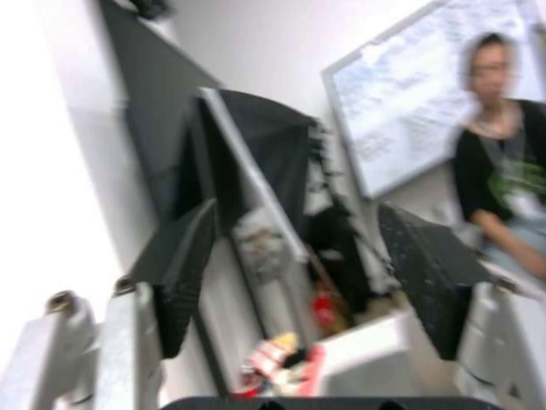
Operator: I want to know how far pixel <271, 365> is from the camera. (Unit: m)
Robot: approximately 1.17 metres
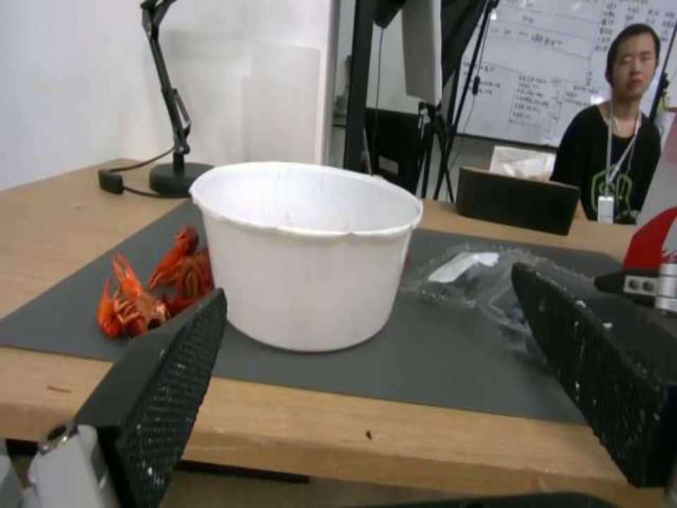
Operator: I want to know how far pixel <564, 32> is from the camera. (Unit: m)
Robot: approximately 2.31 metres
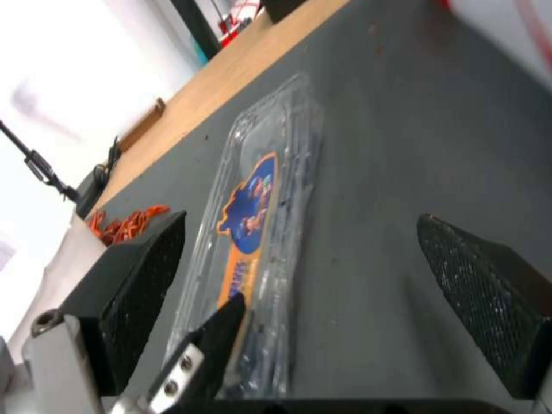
Operator: I want to know how far pixel <541, 303> is from the camera. (Unit: m)
Robot: approximately 0.07 metres
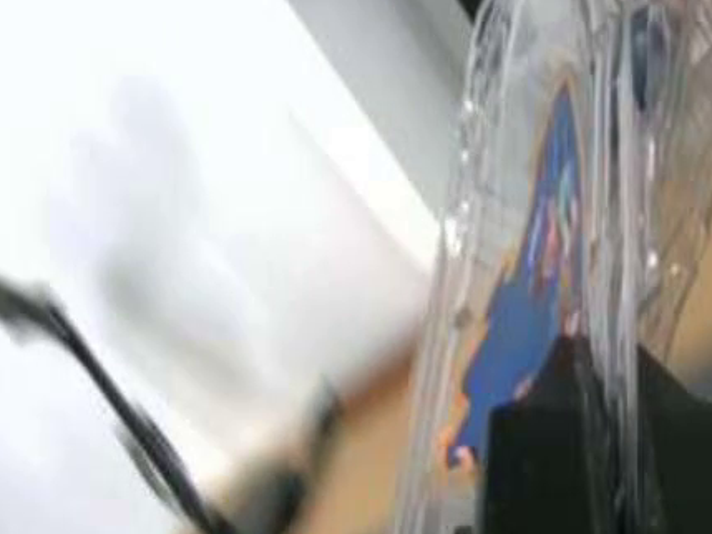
Operator: I want to know how far pixel <696, 352> is from the camera. (Unit: m)
Robot: approximately 0.43 metres
